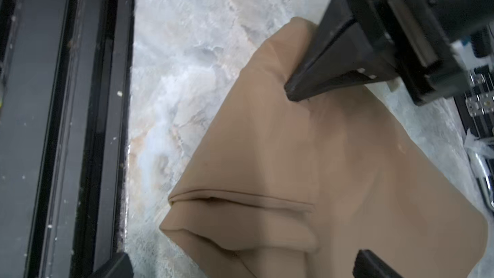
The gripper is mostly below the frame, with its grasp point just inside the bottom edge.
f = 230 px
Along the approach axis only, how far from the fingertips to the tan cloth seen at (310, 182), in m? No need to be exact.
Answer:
About 0.08 metres
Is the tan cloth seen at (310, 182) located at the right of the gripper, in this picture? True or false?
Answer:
True
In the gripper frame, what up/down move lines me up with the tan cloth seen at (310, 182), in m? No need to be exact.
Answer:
0.02 metres down
